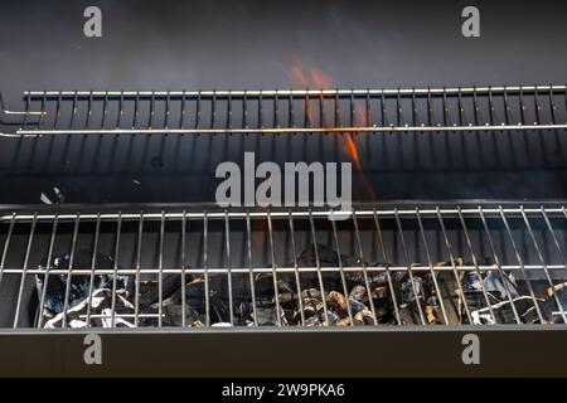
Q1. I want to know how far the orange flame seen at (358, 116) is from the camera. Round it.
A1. around 132 cm

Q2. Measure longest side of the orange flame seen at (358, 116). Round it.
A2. around 18 cm

